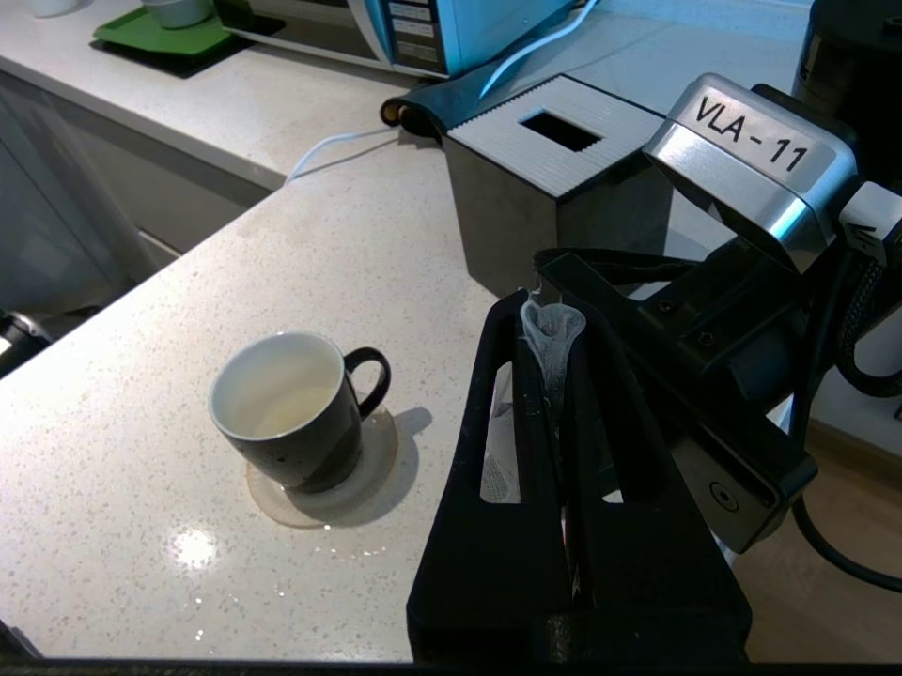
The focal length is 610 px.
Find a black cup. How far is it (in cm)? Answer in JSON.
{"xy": [288, 414], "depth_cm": 41.3}
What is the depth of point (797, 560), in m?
1.173
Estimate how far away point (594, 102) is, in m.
0.459
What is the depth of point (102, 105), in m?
0.870
